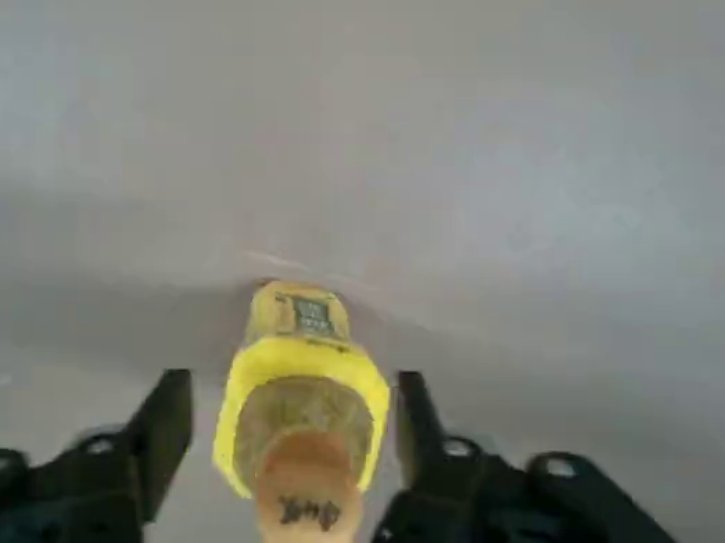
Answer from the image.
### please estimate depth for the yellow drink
~7 inches

